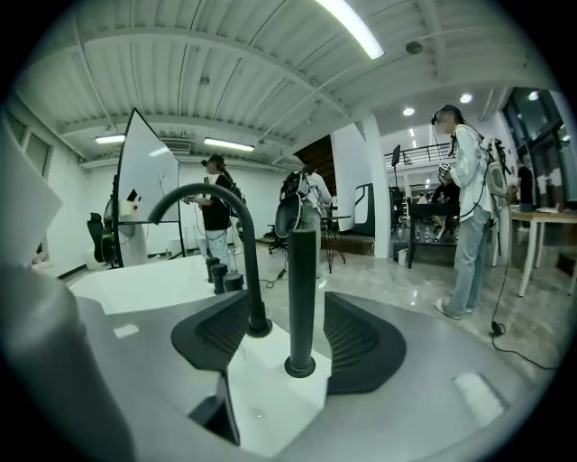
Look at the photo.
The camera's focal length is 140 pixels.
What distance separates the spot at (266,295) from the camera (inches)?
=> Looks like 52.2 inches.
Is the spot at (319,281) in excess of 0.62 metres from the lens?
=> Yep.
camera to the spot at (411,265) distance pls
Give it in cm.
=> 139.1 centimetres or so.
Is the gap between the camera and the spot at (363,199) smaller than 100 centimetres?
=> Nope.
